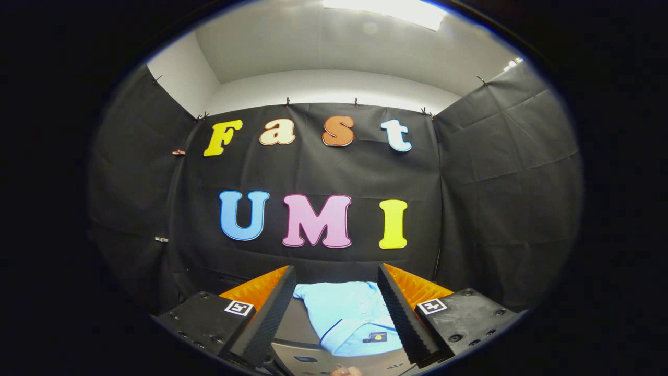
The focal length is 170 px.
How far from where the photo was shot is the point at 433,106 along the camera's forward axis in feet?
5.470

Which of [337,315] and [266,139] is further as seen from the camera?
[266,139]

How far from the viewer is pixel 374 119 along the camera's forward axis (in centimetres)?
103.3

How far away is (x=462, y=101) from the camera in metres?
0.773

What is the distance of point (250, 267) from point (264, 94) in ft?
6.485

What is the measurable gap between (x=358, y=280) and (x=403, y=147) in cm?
92.2

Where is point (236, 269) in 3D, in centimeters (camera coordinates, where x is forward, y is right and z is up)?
(72.4, -56.0, -46.7)

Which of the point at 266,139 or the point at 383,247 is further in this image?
the point at 266,139

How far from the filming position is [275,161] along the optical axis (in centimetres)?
91.2

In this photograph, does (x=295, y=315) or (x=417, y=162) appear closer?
(x=295, y=315)

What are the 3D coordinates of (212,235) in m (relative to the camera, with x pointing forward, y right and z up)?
(0.760, -0.730, -0.270)

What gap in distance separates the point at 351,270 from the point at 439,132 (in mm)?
1177

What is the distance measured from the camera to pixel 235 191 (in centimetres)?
84.4

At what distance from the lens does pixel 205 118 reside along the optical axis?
986 mm

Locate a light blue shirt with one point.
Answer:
[347,316]

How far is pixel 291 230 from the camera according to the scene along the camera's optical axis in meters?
0.818

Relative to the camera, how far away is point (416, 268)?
2.617 feet

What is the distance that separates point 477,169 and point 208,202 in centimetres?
155.3
